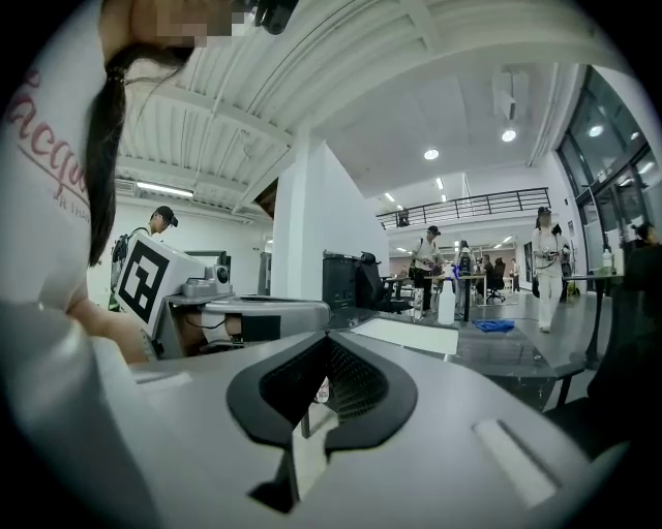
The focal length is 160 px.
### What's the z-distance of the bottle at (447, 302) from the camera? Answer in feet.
2.0 ft

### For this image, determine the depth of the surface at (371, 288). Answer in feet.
6.0 ft

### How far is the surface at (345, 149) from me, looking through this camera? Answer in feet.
16.9 ft

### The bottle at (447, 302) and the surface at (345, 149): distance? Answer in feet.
20.8 ft

